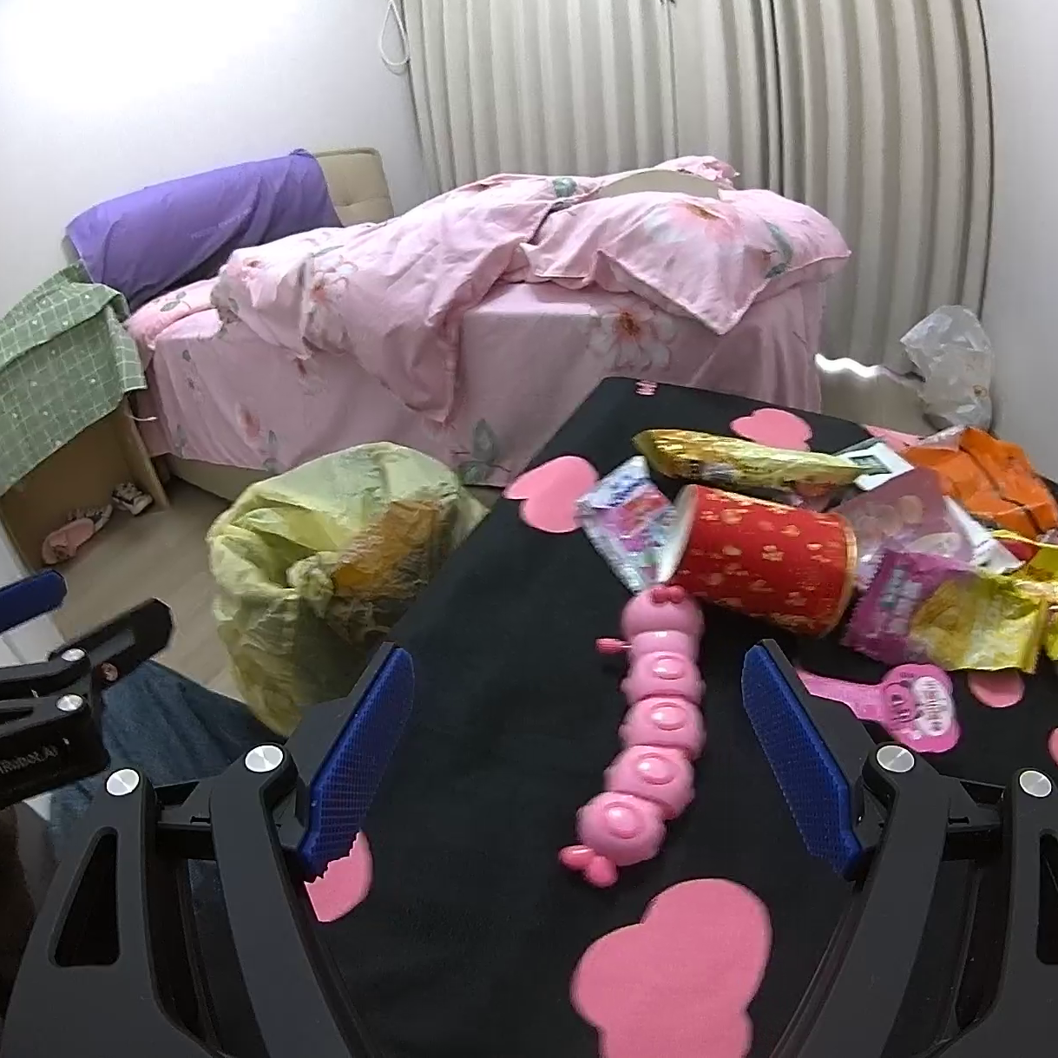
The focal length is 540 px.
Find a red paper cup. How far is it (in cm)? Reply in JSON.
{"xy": [774, 561], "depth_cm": 23.3}
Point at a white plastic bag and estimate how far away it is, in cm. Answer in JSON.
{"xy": [948, 346], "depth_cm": 139.5}
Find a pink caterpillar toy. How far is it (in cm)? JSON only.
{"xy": [649, 781], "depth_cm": 18.3}
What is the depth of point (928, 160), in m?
1.416
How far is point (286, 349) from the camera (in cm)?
77.1
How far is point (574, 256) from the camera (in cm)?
58.6
